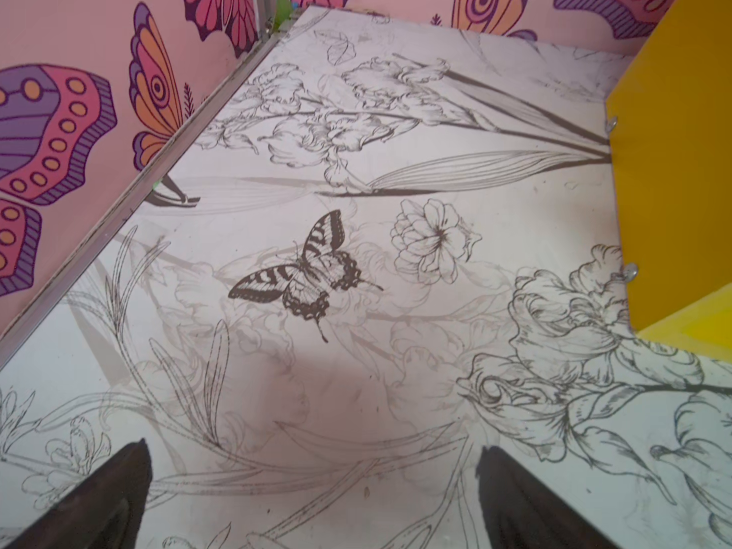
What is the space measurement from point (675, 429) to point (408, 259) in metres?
0.14

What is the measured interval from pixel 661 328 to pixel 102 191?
39.6 cm

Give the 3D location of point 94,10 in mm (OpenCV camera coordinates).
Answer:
(-200, -183, 219)

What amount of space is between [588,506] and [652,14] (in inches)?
15.71

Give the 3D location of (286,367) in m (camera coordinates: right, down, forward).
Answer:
(-0.044, 0.047, 0.179)

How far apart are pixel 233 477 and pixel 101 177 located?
0.26 m

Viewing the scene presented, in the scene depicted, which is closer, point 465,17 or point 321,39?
point 321,39

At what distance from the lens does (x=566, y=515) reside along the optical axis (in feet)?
0.24

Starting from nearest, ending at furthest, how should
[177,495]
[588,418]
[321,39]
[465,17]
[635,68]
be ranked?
1. [177,495]
2. [588,418]
3. [635,68]
4. [321,39]
5. [465,17]

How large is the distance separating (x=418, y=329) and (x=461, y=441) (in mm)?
55

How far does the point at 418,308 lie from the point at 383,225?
0.06m

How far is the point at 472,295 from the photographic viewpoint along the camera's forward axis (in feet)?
0.69

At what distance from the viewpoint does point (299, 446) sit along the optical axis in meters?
0.16

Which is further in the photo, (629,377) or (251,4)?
(251,4)

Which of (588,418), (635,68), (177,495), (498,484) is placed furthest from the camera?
(635,68)

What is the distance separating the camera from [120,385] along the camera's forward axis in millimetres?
164

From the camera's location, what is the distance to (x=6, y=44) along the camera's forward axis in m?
0.17

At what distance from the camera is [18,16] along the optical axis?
17.6 centimetres

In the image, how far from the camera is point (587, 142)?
286 mm

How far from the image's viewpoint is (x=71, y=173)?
234mm

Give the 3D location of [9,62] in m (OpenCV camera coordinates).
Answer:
(-0.223, -0.125, 0.177)

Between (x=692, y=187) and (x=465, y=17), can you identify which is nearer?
(x=692, y=187)

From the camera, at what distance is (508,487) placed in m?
0.09
